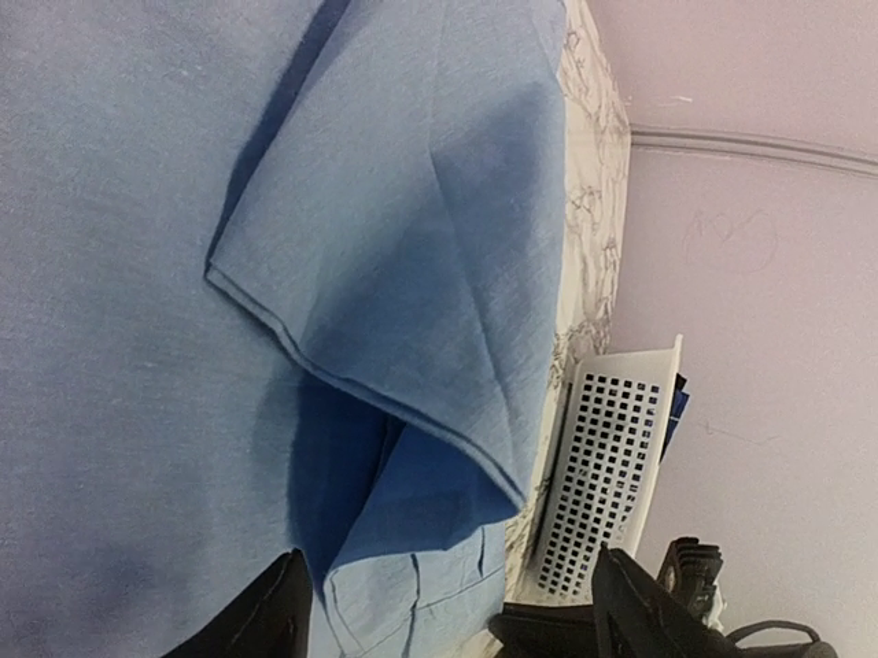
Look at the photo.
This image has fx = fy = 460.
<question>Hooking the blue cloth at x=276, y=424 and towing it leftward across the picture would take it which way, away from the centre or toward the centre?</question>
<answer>Away from the centre</answer>
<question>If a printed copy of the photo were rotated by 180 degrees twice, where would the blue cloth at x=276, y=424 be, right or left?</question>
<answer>Left</answer>
